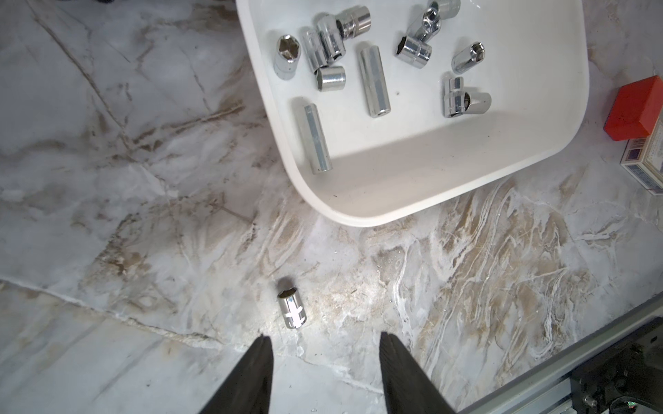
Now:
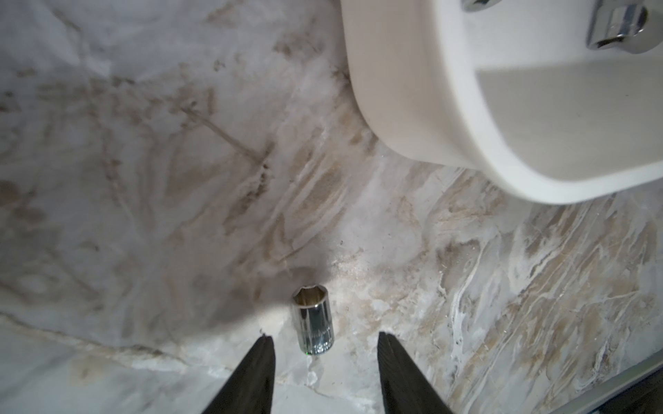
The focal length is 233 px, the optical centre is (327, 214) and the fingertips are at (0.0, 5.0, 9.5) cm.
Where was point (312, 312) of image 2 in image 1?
[290, 299]
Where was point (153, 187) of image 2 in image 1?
[198, 244]
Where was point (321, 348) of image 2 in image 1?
[299, 324]
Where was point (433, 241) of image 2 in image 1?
[367, 251]
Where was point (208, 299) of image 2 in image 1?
[231, 302]
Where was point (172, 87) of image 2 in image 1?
[205, 195]
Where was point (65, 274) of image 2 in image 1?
[159, 294]
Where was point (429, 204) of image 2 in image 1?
[358, 228]
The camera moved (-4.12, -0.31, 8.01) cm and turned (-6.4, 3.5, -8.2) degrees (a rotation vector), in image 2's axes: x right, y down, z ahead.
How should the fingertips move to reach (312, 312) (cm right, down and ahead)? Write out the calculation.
Same point in image 1: (290, 299)
Lens distortion: small
Without the rotation = (290, 299) rotated by (6.4, -3.5, 8.2) degrees = (267, 265)
Shift in y = 265 - 312 = -47 px
Pixels from centre = 265 - 214 = 51 px
Depth = (focal length * move down - pixels from centre * move ahead) / shift = (233 * (-0.31) - 51 * 8.01) / (-47) = (-72.23 - 408.51) / (-47) = -480.74 / (-47) = 10.2 cm
Right of the camera: about -0.7 cm
Down from the camera: about 4.0 cm
From the fingertips = (right, down, depth) - fingertips = (-0.7, 4.0, 10.2) - (0.0, 5.0, 9.5) = (-0.7, -1.0, 0.7) cm
Between the fingers? maybe
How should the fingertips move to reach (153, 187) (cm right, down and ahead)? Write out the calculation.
Same point in image 1: (198, 244)
Lens distortion: small
Without the rotation = (198, 244) rotated by (6.4, -3.5, 8.2) degrees = (178, 198)
Shift in x = 178 - 153 = 25 px
Pixels from centre = 178 - 327 = -149 px
Depth = (focal length * move right - pixels from centre * move ahead) / shift = (233 * (-4.12) - (-149) * 8.01) / 25 = (-959.96 - (-1193.49)) / 25 = 233.53 / 25 = 9.3 cm
Right of the camera = (x - centre x) * depth / focal length = (153 - 327) * 9.3 / 233 = -6.9 cm
Down from the camera = (y - centre y) * depth / focal length = (187 - 214) * 9.3 / 233 = -1.1 cm
From the fingertips = (right, down, depth) - fingertips = (-6.9, -1.1, 9.3) - (0.0, 5.0, 9.5) = (-6.9, -6.1, -0.2) cm
Between the fingers? no
